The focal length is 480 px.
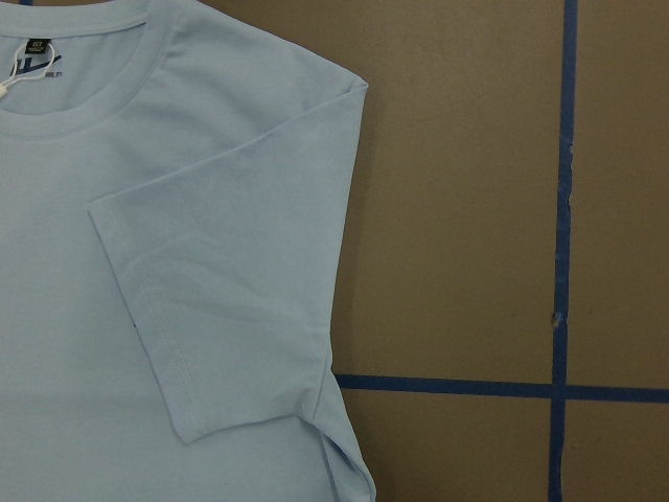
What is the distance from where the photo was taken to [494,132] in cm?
35.0

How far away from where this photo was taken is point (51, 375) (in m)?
0.336

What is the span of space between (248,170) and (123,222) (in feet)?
0.312

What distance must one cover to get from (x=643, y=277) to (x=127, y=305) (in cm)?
36.7

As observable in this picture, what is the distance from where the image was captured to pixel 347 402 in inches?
13.35

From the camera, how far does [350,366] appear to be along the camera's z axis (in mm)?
341

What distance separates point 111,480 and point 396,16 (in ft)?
1.267

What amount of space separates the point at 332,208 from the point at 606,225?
19.7 cm

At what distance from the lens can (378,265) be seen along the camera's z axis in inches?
13.56

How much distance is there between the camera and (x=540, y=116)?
0.350 m

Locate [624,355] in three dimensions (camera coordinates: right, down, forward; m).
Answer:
(0.205, 0.075, 0.342)

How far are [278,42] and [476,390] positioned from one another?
0.286 metres

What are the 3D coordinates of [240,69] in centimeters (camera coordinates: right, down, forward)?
(-6.9, -13.0, 35.0)

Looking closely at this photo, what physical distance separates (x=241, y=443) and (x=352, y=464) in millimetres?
78

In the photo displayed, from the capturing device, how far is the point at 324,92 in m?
0.346

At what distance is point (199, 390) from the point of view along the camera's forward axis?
335mm

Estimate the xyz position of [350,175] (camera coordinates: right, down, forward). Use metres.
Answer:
(0.011, -0.053, 0.346)

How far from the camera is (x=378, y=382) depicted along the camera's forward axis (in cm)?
34.0
